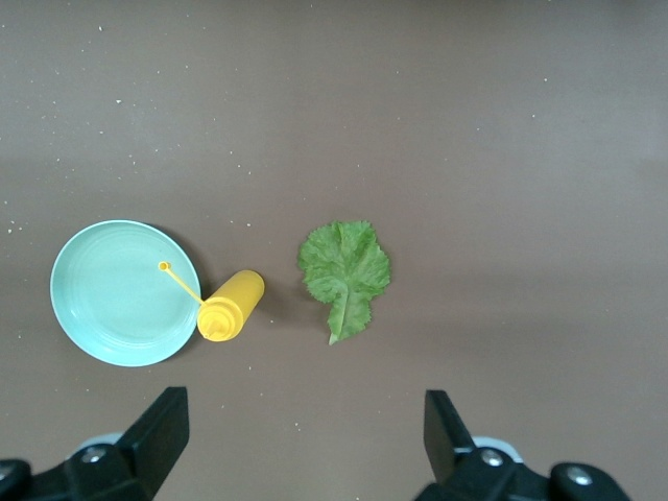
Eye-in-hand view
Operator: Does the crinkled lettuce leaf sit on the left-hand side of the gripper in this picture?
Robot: no
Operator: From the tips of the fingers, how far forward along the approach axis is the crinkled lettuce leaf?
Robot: 374 mm
